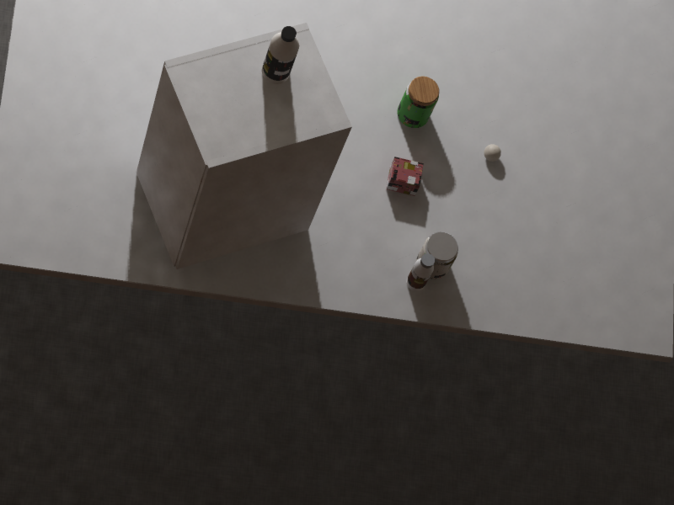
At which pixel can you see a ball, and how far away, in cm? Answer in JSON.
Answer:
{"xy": [492, 152], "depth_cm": 556.6}

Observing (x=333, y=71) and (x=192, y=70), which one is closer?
(x=192, y=70)

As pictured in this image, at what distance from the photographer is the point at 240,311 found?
628.3 cm

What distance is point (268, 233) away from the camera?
536.2 centimetres

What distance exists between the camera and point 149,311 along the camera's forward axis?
20.458 ft

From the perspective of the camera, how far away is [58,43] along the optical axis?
551.5cm

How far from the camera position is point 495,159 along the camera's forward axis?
18.295ft

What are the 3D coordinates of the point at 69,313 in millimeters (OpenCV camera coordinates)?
(-686, 157, 6193)

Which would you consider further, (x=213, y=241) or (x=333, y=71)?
(x=333, y=71)

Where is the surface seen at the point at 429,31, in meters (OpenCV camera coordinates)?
(0.218, -0.523, 5.710)

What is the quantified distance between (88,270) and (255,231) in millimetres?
376

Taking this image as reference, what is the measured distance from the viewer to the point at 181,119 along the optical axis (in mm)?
4949

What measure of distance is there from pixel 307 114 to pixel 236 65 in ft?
0.59

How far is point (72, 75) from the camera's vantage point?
216.09 inches

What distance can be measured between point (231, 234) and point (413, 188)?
47.2 centimetres

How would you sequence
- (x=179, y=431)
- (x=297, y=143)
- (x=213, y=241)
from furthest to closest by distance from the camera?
(x=179, y=431) > (x=213, y=241) > (x=297, y=143)

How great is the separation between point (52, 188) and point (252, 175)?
0.58m

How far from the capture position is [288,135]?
4.94 metres

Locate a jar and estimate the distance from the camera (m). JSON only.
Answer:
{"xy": [441, 252], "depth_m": 5.365}
